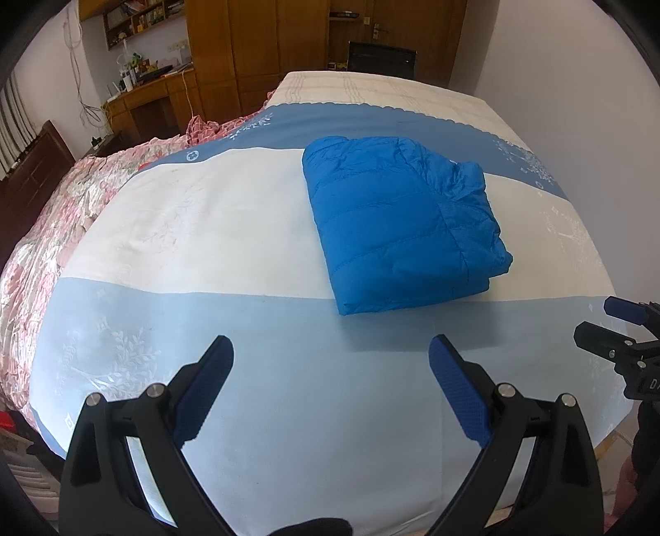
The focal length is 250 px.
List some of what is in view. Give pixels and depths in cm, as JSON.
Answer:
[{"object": "blue puffer jacket", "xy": [402, 223], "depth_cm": 29.6}, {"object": "bed", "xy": [289, 412], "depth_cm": 24.5}]

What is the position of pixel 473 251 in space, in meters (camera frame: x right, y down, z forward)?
(0.172, -0.028, 0.274)

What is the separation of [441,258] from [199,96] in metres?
2.28

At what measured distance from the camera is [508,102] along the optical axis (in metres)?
1.12

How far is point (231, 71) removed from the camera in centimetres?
137.4

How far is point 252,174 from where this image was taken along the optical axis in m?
0.45

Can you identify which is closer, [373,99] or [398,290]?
[398,290]

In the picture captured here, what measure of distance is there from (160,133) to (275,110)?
2.04 metres

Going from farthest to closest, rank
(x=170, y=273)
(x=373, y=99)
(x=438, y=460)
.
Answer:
(x=373, y=99) → (x=170, y=273) → (x=438, y=460)

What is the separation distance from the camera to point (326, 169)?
36.8 cm

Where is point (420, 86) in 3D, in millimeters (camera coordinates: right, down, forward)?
(392, -831, 838)

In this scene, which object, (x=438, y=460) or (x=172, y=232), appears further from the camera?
(x=172, y=232)

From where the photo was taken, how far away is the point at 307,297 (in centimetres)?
32.0

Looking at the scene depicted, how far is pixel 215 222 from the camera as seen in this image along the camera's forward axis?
1.254ft

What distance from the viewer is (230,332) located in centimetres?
29.0

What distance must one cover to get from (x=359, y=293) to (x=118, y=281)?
0.41 m

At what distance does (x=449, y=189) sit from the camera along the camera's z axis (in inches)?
12.74

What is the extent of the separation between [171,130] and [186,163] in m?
2.12
